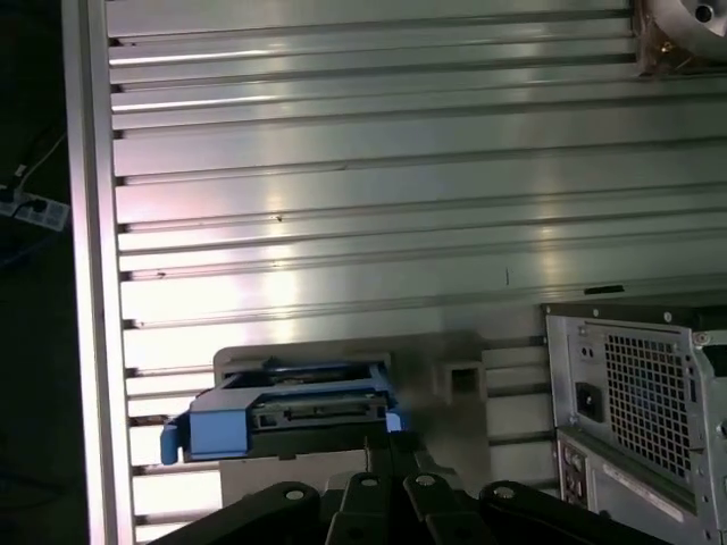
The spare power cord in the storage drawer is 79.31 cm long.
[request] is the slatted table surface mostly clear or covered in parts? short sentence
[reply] The slatted surface is mostly clear, with a few parts near its edges.
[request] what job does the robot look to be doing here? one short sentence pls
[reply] It seems to be handling or disassembling computer hardware on a metal table.
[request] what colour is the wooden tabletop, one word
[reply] Silver (metal)
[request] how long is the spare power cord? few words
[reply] 79.31 cm
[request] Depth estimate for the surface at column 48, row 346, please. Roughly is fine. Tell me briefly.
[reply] From the lens, the surface at column 48, row 346 is about 46 inches away.
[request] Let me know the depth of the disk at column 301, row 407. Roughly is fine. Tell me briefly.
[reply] In camera coordinates, the disk at column 301, row 407 has a depth of 9 inches.
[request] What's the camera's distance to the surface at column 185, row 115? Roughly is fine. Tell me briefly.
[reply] In camera coordinates, the surface at column 185, row 115 has a depth of 15 inches.
